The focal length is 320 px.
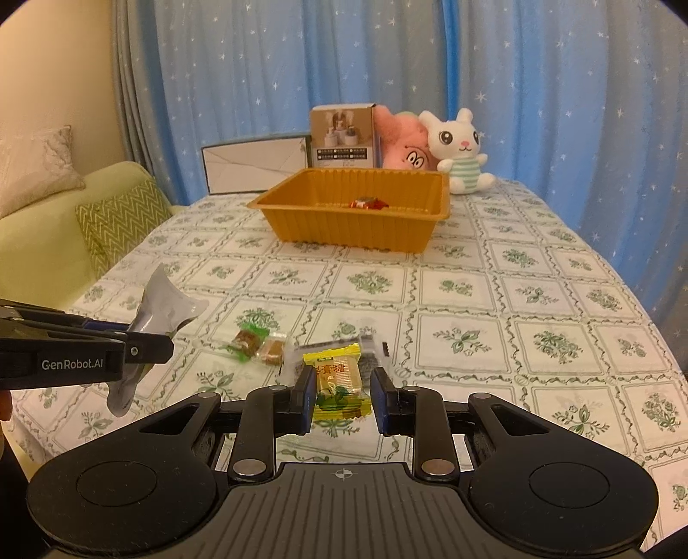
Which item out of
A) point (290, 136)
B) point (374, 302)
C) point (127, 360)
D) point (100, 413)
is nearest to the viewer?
point (127, 360)

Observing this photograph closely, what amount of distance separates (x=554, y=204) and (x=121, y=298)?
1051 mm

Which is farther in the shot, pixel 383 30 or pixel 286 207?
pixel 383 30

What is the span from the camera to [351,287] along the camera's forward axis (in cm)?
36.9

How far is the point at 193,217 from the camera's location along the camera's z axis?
0.607m

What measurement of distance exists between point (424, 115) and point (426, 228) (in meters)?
0.369

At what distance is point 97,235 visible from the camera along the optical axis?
1.006 meters

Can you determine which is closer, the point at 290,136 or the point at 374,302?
the point at 374,302

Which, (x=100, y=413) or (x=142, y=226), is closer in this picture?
(x=100, y=413)

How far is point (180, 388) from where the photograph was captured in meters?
0.256

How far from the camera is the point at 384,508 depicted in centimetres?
4.6

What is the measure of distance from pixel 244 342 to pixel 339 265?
0.570 feet

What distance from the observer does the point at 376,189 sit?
1.823ft

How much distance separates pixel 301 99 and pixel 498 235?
0.815m

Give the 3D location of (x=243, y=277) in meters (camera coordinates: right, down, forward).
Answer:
(-0.130, -0.026, 0.406)

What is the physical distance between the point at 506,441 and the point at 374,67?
3.259 feet

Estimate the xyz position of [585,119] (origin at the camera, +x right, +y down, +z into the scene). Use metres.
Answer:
(0.653, -0.481, 0.584)

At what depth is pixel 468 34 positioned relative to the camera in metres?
0.561

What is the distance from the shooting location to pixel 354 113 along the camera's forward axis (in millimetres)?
595

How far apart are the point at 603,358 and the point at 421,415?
28.5 centimetres

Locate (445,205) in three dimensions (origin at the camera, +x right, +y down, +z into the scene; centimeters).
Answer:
(13.1, -11.8, 38.8)

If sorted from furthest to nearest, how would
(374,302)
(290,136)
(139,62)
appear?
1. (139,62)
2. (290,136)
3. (374,302)

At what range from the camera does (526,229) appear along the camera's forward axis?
0.467 m
